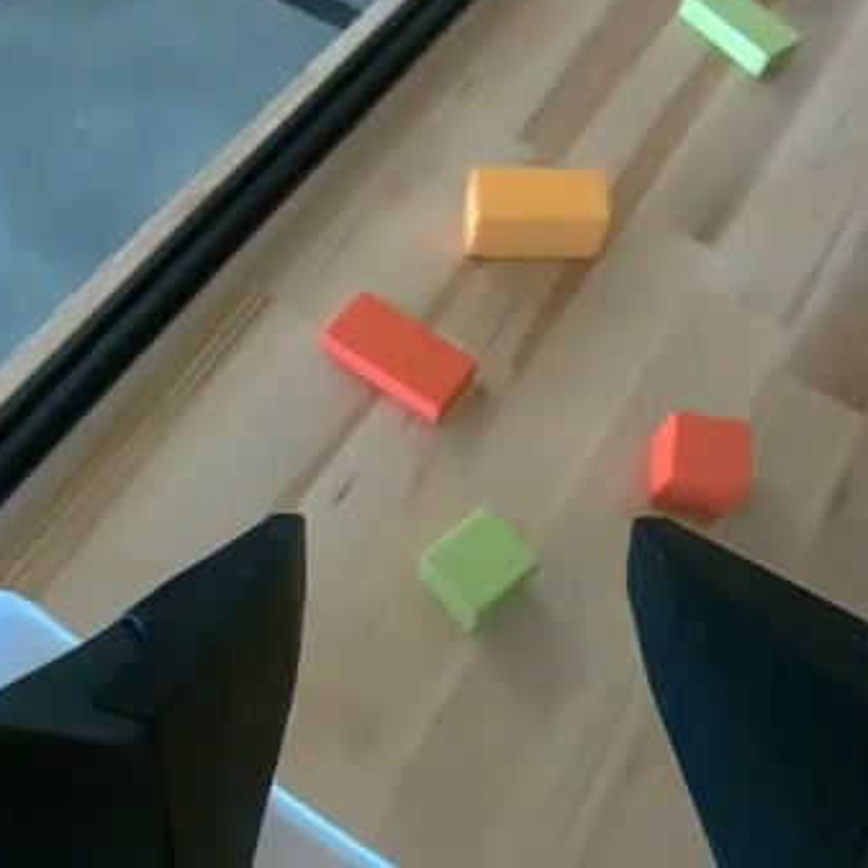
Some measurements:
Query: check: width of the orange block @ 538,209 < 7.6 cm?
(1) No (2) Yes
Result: (2) Yes
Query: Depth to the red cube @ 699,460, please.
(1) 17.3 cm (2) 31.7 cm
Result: (2) 31.7 cm
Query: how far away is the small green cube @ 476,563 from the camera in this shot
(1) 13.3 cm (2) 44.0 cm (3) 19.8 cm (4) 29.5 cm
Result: (4) 29.5 cm
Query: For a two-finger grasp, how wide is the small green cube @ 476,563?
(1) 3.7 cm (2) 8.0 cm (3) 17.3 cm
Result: (1) 3.7 cm
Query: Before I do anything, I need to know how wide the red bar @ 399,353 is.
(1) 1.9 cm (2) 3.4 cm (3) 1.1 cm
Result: (2) 3.4 cm
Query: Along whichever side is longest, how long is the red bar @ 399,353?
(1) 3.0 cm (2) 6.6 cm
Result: (2) 6.6 cm
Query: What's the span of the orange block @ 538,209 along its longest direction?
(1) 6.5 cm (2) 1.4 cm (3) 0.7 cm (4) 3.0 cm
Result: (1) 6.5 cm
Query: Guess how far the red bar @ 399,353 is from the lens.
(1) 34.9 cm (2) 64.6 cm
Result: (1) 34.9 cm
